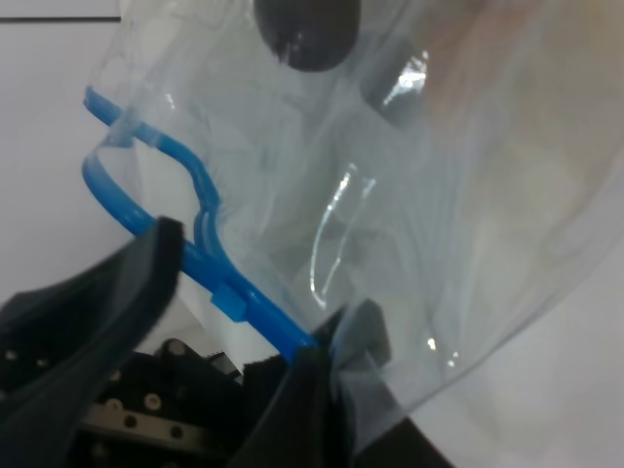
Query: which is deeper the spot at (x=58, y=137) or the spot at (x=336, y=370)
Result: the spot at (x=58, y=137)
Query: Is the spot at (x=79, y=239) more than 16 inches from where the picture was taken? Write 1 for yes and 0 for no.
Result: 1
Query: camera distance: the spot at (x=36, y=106) less than the spot at (x=314, y=446)? Write 1 for yes and 0 for no.
Result: 0
